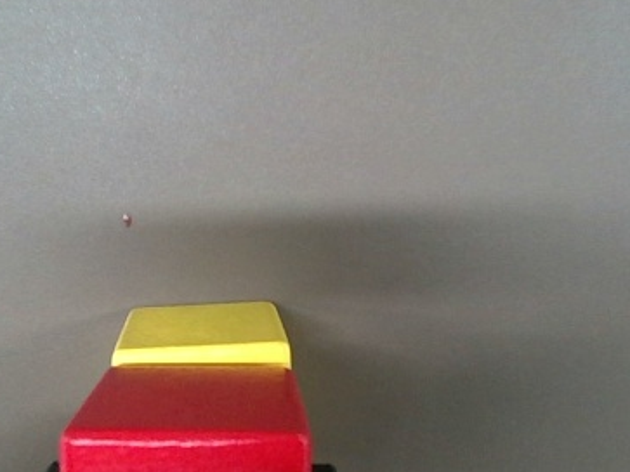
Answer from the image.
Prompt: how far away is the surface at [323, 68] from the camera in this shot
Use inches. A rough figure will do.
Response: 9

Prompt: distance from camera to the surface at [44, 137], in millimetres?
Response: 209

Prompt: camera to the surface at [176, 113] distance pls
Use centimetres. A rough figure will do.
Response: 21

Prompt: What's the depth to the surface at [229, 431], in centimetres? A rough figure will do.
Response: 13

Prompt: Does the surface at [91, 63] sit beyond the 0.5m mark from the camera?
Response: No.

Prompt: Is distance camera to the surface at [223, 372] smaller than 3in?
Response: No.

